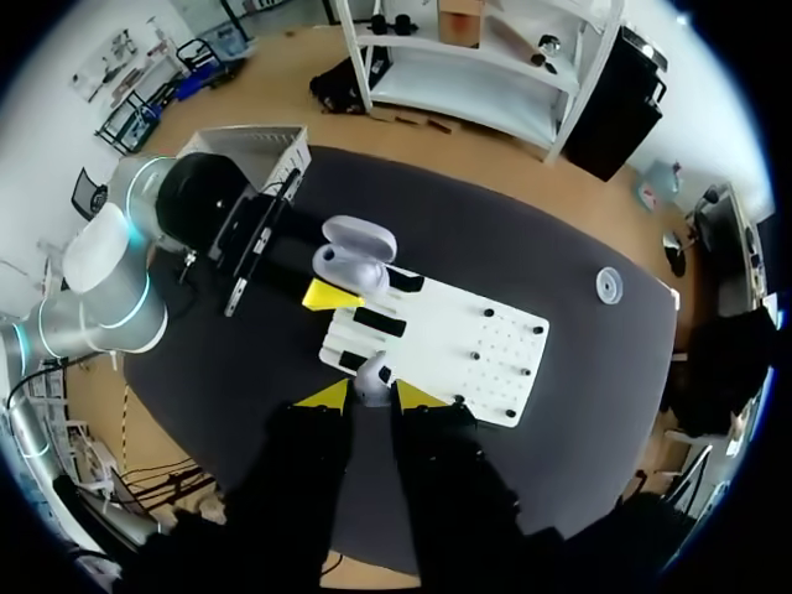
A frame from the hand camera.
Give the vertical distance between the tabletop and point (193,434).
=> It's 0.0 cm up.
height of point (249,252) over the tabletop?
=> It's 19.8 cm up.
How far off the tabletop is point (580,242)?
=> Its height is 0.0 cm.
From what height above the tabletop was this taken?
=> It's 35.4 cm up.
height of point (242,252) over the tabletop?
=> Its height is 20.1 cm.
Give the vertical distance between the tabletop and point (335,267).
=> Its height is 19.9 cm.
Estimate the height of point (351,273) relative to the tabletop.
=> Its height is 20.1 cm.
